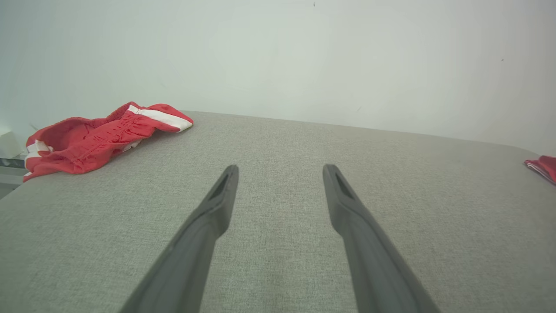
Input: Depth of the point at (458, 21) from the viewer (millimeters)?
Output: 512 mm.
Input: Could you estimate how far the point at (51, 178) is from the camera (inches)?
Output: 10.3 in.
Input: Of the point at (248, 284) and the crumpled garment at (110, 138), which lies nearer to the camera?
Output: The point at (248, 284).
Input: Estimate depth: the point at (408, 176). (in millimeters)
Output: 313 mm.
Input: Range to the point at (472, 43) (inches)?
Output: 21.1 in.
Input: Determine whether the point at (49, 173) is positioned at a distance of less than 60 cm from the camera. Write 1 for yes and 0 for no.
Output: 1
